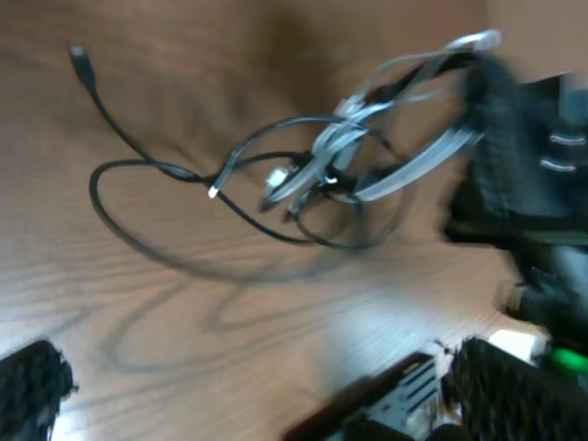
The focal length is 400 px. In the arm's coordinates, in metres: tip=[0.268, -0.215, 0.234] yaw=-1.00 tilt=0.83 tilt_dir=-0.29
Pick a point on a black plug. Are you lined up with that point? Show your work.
Black plug: pixel (80, 59)
Where the gripper would land if it went straight down: (37, 277)
Gap right in the image: about 0.023 m
Gap up in the image: about 0.165 m
Image right, in the arm's axes = (cos(yaw), sin(yaw)) = (cos(-1.00), sin(-1.00)) = (0.540, -0.841)
Image up, in the arm's axes = (-sin(yaw), cos(yaw)) = (0.841, 0.540)
Move = gap right * image right + gap up * image up = 0.023 * (0.540, -0.841) + 0.165 * (0.841, 0.540) = (0.151, 0.070) m
Goal = tip + move = (0.268, -0.215) + (0.151, 0.070) = (0.419, -0.145) m
Length of the move = sqrt(0.151^2 + 0.070^2) = 0.166 m
Lined up (within 0.02 m)? 0.166 >= 0.02, so no
